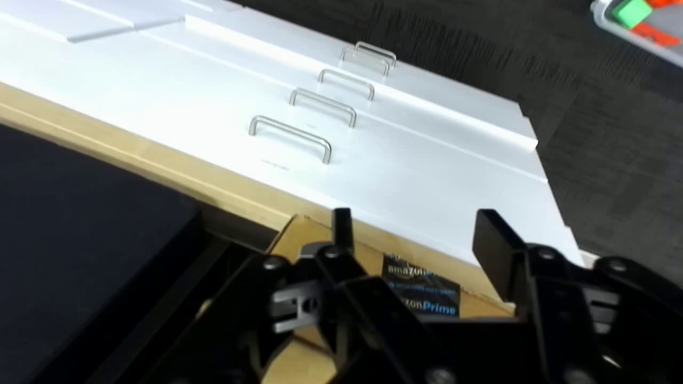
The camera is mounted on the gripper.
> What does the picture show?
A black gripper over a cardboard box beside white drawer or cabinet fronts with metal handles, with dark carpet behind.
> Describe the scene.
A black gripper reaches in from the bottom of the view, above a cardboard box with dark Amazon Prime tape on it. Beyond it is a white cabinet or set of drawers with several metal handles and a light wood-coloured edge. Dark carpet is visible at the upper right, along with part of a light tray holding green and red or orange items.
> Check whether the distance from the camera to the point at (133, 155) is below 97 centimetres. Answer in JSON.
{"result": true}
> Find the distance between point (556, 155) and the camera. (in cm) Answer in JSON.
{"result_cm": 117.4}
